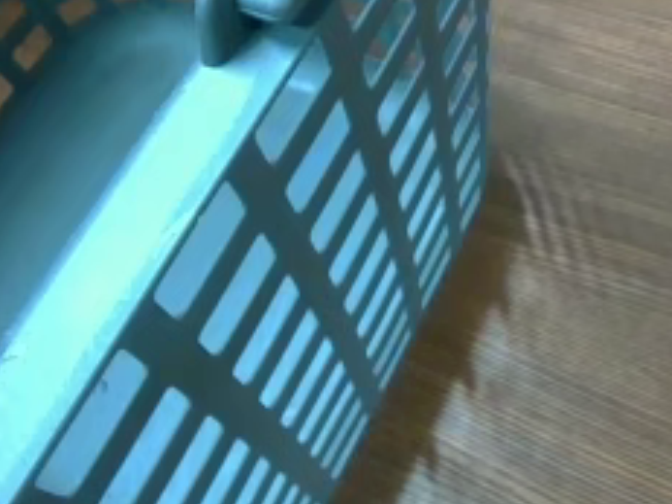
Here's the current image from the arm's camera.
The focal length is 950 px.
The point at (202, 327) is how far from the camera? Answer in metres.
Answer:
The camera is separated from the point at (202, 327) by 0.18 m.
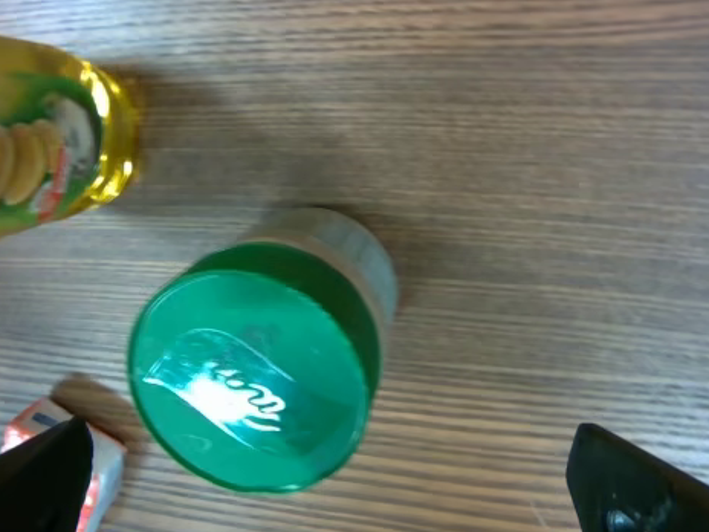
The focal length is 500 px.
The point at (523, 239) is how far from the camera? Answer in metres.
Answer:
The camera is separated from the point at (523, 239) by 0.19 m.
